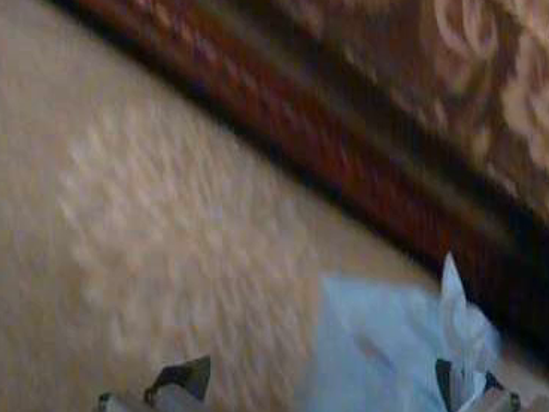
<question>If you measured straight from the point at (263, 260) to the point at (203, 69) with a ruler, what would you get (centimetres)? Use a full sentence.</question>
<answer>The point at (263, 260) and the point at (203, 69) are 25.2 cm apart.</answer>
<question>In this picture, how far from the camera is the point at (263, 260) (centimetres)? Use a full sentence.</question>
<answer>In this image, the depth of the point at (263, 260) is roughly 80.2 cm.</answer>
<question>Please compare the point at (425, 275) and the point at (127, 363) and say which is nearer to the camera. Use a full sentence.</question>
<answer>Weighing the point at (425, 275) against the point at (127, 363) for camera distance, the nearer is the point at (127, 363).</answer>
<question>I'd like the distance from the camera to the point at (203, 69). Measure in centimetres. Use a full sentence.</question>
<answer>Relative to the camera, the point at (203, 69) sits at a depth of 79.5 cm.</answer>
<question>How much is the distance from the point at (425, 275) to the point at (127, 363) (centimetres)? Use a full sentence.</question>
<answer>The point at (127, 363) lies at a distance from the point at (425, 275) of about 71.7 cm.</answer>
